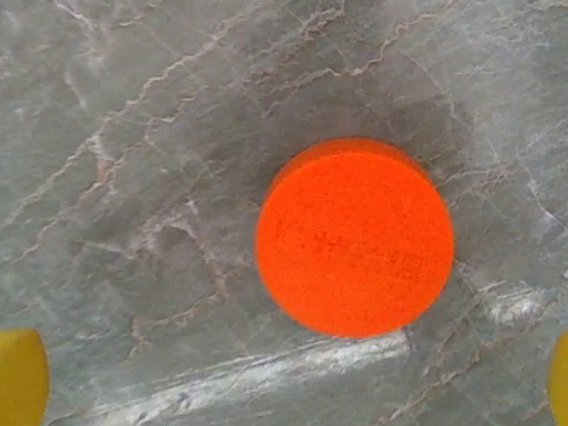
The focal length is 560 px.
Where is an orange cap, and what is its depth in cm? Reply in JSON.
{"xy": [356, 245], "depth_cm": 14.1}
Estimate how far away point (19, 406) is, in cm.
8.5
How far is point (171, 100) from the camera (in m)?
0.154
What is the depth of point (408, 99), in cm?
15.1
